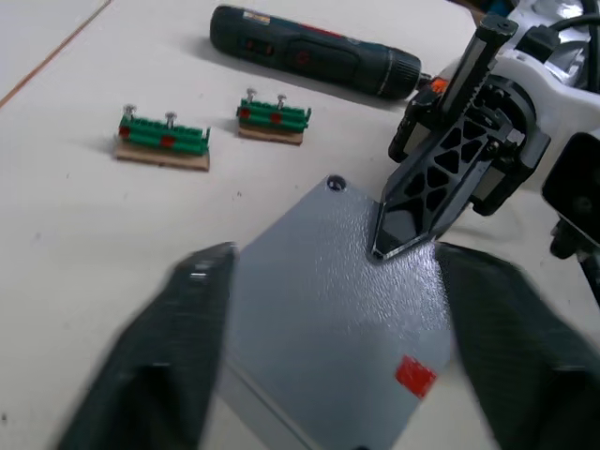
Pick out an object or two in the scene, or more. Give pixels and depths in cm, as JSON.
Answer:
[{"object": "lid", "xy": [320, 301], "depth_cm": 11.4}]

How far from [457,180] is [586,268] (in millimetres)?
196

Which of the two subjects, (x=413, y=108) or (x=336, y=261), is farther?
(x=413, y=108)

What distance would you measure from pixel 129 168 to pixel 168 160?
2.1 cm

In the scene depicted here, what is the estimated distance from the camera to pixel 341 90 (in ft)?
1.000

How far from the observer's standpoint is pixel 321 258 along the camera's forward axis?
0.123 metres

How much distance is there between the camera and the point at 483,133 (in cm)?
15.1

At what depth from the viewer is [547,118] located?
161mm

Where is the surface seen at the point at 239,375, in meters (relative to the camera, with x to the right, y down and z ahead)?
(-0.017, 0.041, 0.100)

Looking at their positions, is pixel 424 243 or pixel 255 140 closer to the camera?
pixel 424 243

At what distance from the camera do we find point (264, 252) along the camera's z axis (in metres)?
0.120

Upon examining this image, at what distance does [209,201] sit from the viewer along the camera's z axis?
0.203m

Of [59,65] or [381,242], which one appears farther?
[59,65]

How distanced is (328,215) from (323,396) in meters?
0.060

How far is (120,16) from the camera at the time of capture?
285mm

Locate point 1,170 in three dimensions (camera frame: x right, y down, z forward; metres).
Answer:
(-0.148, -0.026, 0.179)

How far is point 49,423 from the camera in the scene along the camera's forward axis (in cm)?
12.6

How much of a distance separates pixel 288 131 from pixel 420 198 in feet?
0.451
